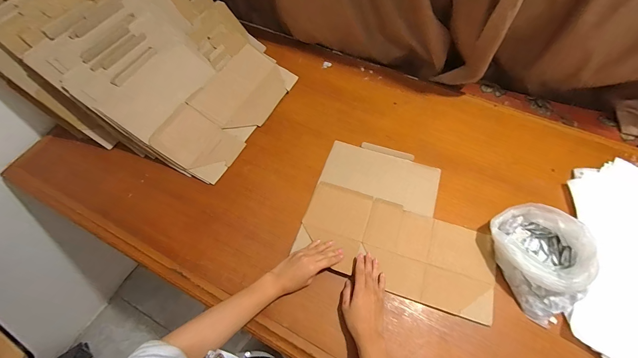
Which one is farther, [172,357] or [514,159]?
[514,159]

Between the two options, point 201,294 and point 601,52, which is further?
point 601,52

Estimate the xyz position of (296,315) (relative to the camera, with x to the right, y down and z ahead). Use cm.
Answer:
(-4.4, 26.2, 56.6)

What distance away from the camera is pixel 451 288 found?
57.5cm

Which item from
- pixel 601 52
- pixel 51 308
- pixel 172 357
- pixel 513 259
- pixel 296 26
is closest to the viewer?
pixel 172 357

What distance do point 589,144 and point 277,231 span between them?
775 millimetres

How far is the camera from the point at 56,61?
626 mm

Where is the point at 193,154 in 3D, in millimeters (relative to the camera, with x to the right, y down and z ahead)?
(-307, -59, 721)

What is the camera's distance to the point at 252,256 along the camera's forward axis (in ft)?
2.056

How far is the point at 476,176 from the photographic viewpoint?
71.4 cm

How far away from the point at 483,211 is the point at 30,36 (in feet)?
3.485

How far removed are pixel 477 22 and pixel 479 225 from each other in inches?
18.20

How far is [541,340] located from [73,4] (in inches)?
46.54

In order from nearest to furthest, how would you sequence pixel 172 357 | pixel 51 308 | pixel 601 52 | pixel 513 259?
pixel 172 357, pixel 513 259, pixel 601 52, pixel 51 308

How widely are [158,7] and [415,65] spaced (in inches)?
28.47

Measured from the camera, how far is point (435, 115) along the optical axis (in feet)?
2.600

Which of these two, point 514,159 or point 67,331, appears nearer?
point 514,159

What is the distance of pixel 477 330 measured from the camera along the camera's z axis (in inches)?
21.11

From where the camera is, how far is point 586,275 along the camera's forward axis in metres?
0.495

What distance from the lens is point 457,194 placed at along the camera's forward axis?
69.4 centimetres

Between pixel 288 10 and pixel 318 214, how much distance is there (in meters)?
0.636

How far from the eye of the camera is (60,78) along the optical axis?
63.3 cm

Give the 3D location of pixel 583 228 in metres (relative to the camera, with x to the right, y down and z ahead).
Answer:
(0.468, 0.087, 0.521)
